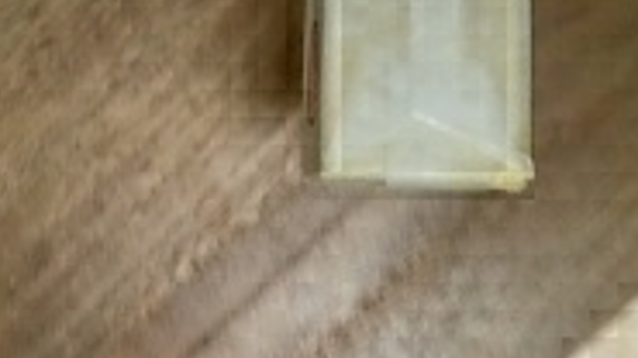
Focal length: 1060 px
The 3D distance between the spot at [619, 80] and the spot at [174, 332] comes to 123 millimetres.
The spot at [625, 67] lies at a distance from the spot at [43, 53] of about 141 millimetres.
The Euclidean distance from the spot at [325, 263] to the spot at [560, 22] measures 81 millimetres.
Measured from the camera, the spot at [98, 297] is 258 millimetres away.
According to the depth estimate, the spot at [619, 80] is 263 millimetres from the camera.
